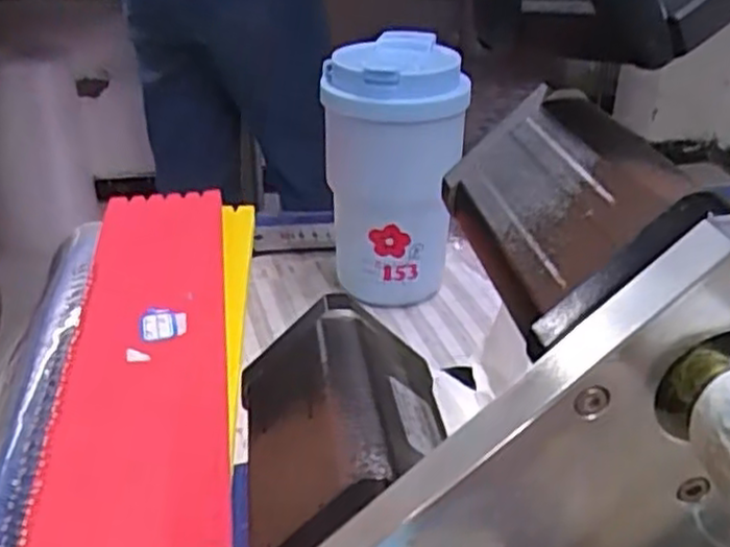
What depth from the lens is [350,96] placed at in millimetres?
428

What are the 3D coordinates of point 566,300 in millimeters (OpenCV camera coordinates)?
(35, 5, 133)

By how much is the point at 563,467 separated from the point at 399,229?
33.9 centimetres

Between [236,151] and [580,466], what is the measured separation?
118.5 cm

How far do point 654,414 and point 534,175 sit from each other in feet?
0.194

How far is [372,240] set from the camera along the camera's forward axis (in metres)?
0.473

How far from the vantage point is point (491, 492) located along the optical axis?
13.0 centimetres

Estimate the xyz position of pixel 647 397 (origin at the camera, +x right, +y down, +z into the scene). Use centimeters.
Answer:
(4.6, 2.0, 12.6)

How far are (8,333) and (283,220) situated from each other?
3.979 ft

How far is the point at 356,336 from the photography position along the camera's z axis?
0.199m

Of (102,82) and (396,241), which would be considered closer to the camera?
(396,241)

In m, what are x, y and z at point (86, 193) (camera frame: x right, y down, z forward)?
(-0.668, -0.191, 1.863)

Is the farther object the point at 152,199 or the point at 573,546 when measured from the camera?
the point at 152,199

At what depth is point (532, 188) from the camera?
6.44 inches

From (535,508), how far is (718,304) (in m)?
0.046

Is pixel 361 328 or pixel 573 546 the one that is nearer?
pixel 573 546

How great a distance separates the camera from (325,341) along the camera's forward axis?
0.197m

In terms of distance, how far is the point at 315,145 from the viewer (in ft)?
4.219

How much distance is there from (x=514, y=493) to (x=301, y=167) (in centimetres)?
121.8

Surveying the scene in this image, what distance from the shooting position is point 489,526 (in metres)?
0.135

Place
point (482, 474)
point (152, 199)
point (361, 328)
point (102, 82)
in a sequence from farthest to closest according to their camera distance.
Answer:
point (102, 82), point (152, 199), point (361, 328), point (482, 474)

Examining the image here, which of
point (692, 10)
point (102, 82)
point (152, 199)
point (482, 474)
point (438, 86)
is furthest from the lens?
point (102, 82)

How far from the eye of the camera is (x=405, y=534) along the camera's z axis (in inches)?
5.23
